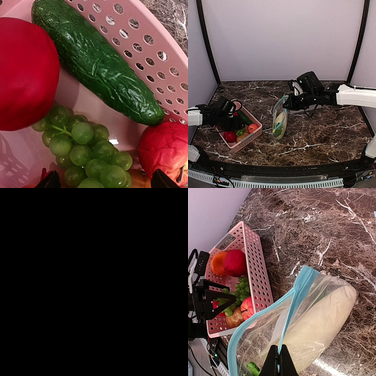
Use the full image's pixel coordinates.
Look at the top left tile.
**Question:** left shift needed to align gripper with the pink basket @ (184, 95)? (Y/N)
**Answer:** N

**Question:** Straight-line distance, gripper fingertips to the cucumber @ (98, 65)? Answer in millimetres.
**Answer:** About 83 mm from the cucumber @ (98, 65).

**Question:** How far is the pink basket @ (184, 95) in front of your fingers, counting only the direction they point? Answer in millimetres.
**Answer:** Around 36 mm forward.

